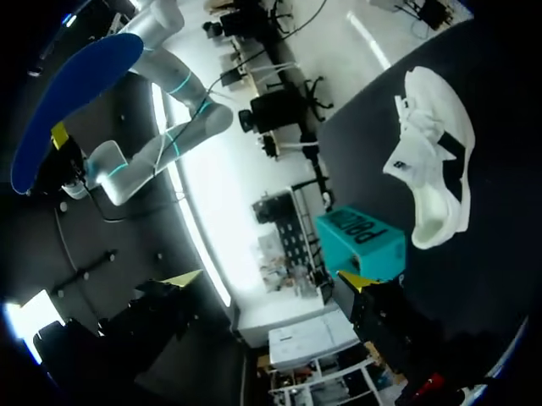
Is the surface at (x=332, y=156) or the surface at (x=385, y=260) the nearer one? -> The surface at (x=385, y=260)
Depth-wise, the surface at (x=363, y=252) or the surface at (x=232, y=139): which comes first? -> The surface at (x=363, y=252)
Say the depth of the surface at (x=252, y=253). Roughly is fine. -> 132 in
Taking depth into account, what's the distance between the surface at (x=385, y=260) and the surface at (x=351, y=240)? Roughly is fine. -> 5 in
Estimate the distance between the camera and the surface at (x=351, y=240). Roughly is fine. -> 18 in
